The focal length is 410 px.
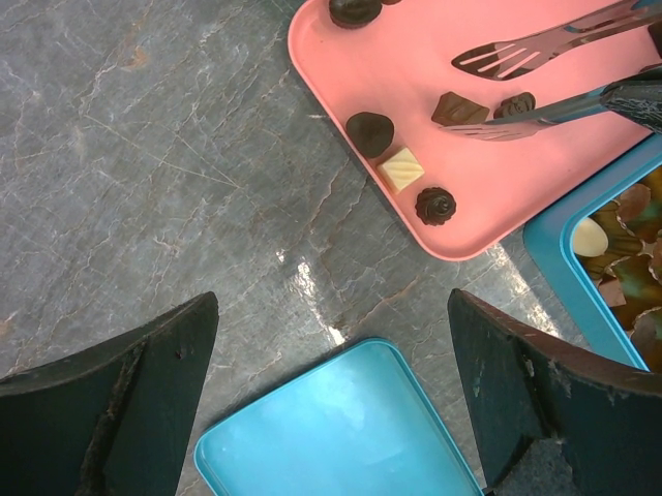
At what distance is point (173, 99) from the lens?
302 millimetres

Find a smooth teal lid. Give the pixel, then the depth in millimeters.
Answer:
(341, 435), 326 millimeters

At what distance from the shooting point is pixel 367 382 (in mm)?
322

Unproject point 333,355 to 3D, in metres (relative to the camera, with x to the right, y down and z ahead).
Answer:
(-0.003, 0.085, 0.322)

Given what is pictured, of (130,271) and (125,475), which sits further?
(130,271)

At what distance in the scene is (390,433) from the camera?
12.85 inches

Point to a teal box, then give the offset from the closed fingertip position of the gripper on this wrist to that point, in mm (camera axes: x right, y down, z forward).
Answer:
(545, 249), offset (149, -19, 135)

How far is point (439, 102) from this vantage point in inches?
11.70

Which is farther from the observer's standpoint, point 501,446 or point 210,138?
point 210,138

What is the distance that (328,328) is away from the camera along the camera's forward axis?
0.32 meters

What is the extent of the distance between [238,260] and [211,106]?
0.12 m

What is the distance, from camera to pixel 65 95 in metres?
0.30

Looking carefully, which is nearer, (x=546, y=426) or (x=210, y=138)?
(x=546, y=426)

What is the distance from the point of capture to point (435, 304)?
1.045 ft

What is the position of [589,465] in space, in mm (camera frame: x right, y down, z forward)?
(43, 37, 68)

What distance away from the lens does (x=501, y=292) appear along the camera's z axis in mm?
318

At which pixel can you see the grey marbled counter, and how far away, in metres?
[156, 155], 0.306 metres

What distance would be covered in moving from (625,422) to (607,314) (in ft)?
0.80

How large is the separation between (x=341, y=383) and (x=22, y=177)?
0.29m

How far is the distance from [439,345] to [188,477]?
0.758 ft
